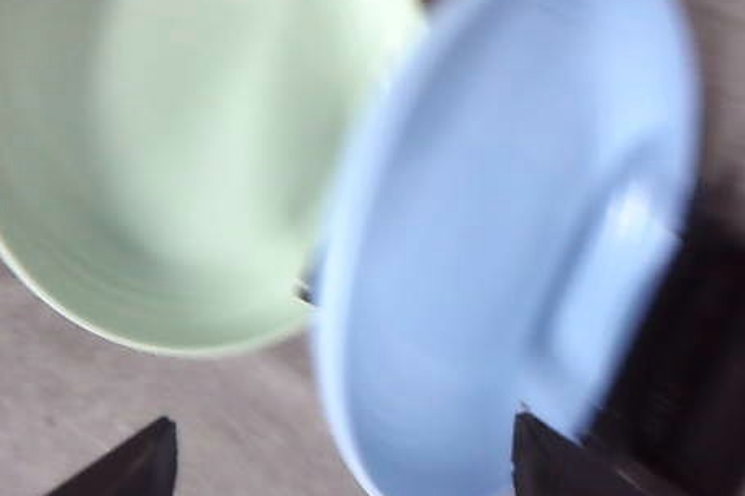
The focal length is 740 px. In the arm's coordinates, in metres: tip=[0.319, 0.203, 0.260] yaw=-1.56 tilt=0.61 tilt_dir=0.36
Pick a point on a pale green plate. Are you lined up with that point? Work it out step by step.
Pale green plate: at (176, 36)
Spot straight below the gripper: (434, 425)
Error right in the picture ~ -0.097 m
Error up in the picture ~ 0.149 m
Picture right, in the arm's axes = (cos(yaw), sin(yaw)) = (cos(-1.56), sin(-1.56)) = (0.011, -1.000)
Picture up, in the arm's axes = (-sin(yaw), cos(yaw)) = (1.000, 0.011)
Move = error right * picture right + error up * picture up = -0.097 * (0.011, -1.000) + 0.149 * (1.000, 0.011) = (0.148, 0.099) m
Target = tip + move = (0.319, 0.203) + (0.148, 0.099) = (0.467, 0.302) m
Distance to move = sqrt(0.148**2 + 0.099**2) = 0.178 m
Lined up (within 0.02 m)? 0.178 >= 0.02, so no
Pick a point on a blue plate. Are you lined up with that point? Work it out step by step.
Blue plate: at (514, 187)
Spot straight below the gripper: (434, 425)
Error right in the picture ~ 0.031 m
Error up in the picture ~ 0.088 m
Picture right, in the arm's axes = (cos(yaw), sin(yaw)) = (cos(-1.56), sin(-1.56)) = (0.011, -1.000)
Picture up, in the arm's axes = (-sin(yaw), cos(yaw)) = (1.000, 0.011)
Move = error right * picture right + error up * picture up = 0.031 * (0.011, -1.000) + 0.088 * (1.000, 0.011) = (0.088, -0.030) m
Target = tip + move = (0.319, 0.203) + (0.088, -0.030) = (0.407, 0.173) m
Distance to move = sqrt(0.088**2 + (-0.030)**2) = 0.093 m
Lined up (within 0.02 m)? 0.093 >= 0.02, so no
